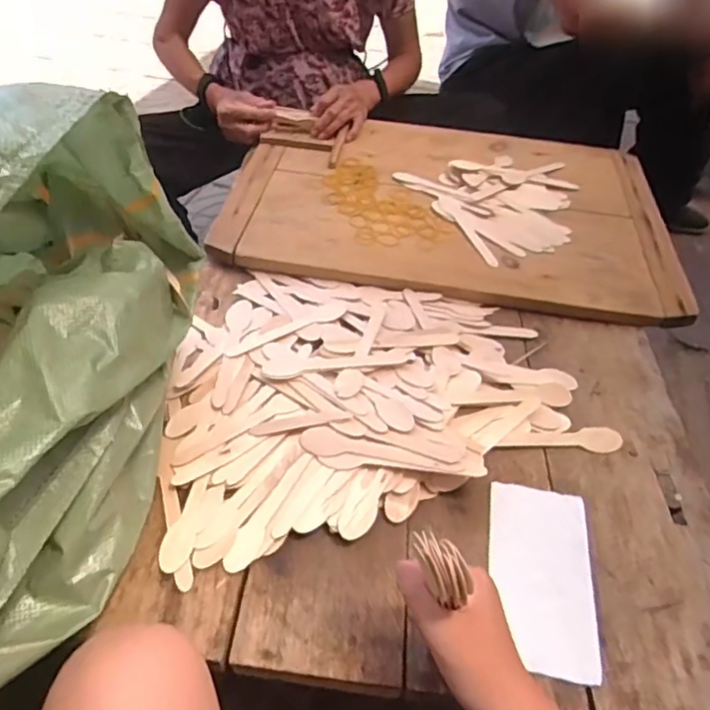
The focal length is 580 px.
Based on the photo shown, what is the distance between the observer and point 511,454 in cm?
59.5

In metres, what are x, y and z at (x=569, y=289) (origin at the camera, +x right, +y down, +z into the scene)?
(0.279, -0.088, 0.761)

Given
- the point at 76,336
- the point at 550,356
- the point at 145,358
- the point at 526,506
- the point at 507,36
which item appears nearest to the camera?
the point at 76,336

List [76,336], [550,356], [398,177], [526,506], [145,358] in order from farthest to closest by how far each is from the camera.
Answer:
[398,177] → [550,356] → [526,506] → [145,358] → [76,336]

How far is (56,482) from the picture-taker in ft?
1.390

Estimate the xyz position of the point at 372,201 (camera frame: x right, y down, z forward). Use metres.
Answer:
(0.027, -0.231, 0.851)

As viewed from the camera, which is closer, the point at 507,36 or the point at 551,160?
the point at 551,160

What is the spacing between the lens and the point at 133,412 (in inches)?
18.91

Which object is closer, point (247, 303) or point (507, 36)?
point (247, 303)

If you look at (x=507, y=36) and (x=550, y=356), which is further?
(x=507, y=36)

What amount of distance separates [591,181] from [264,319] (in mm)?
599

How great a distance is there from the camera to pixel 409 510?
1.800 feet

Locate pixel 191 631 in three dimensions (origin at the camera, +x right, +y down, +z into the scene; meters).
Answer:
(-0.130, 0.216, 0.478)

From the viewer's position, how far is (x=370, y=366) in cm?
62.9

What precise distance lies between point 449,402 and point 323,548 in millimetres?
187

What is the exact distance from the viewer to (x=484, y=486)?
1.873 feet

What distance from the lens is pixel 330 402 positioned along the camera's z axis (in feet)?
1.948

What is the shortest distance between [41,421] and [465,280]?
527mm

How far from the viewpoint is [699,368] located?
1269mm

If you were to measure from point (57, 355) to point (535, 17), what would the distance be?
1.383 meters

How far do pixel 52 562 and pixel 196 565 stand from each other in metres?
0.119

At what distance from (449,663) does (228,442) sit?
0.946 feet

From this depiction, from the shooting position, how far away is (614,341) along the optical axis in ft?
2.362
